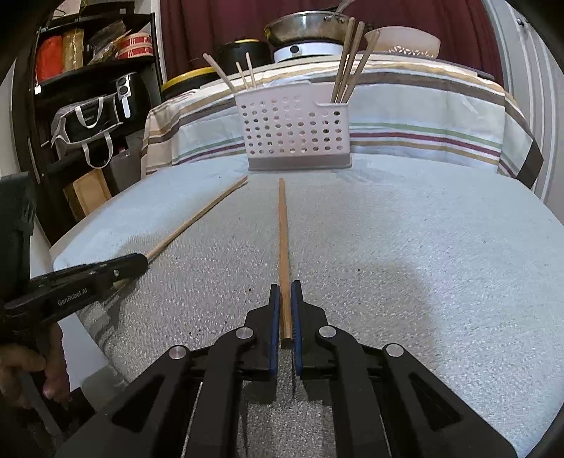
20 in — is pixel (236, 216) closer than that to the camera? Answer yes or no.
yes
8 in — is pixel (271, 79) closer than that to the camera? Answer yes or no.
no
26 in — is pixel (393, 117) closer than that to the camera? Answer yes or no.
yes
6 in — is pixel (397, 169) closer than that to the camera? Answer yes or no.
no
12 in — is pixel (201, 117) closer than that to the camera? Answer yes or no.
no
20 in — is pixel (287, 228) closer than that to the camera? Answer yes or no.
yes
